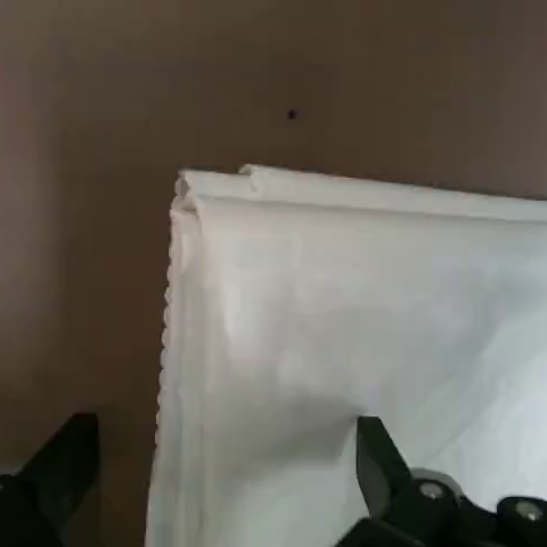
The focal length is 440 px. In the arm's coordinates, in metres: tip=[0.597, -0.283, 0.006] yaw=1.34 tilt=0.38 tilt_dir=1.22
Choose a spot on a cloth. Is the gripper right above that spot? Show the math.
Cloth: at (445, 313)
Where the gripper would land: (229, 423)
Gap right in the image ≈ 0.076 m
Gap up in the image ≈ 0.037 m
Image right, in the arm's axes = (cos(yaw), sin(yaw)) = (cos(1.34), sin(1.34)) = (0.229, 0.973)
Image up, in the arm's axes = (-sin(yaw), cos(yaw)) = (-0.973, 0.229)
Move = gap right × image right + gap up × image up = 0.076 × (0.229, 0.973) + 0.037 × (-0.973, 0.229) = (-0.019, 0.082) m
Target = tip + move = (0.597, -0.283) + (-0.019, 0.082) = (0.578, -0.201) m
Distance to move = √((-0.019)² + 0.082²) = 0.084 m
Lined up (within 0.02 m)? 0.084 ≥ 0.02, so no
